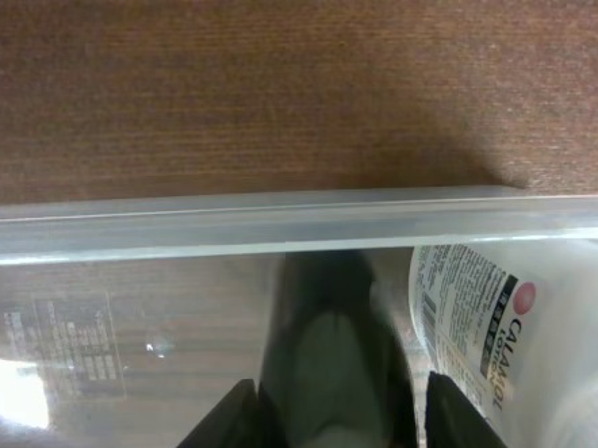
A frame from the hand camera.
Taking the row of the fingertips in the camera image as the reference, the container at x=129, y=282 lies above it.
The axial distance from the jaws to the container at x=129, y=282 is 3.1 inches.
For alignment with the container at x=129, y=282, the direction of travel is left.
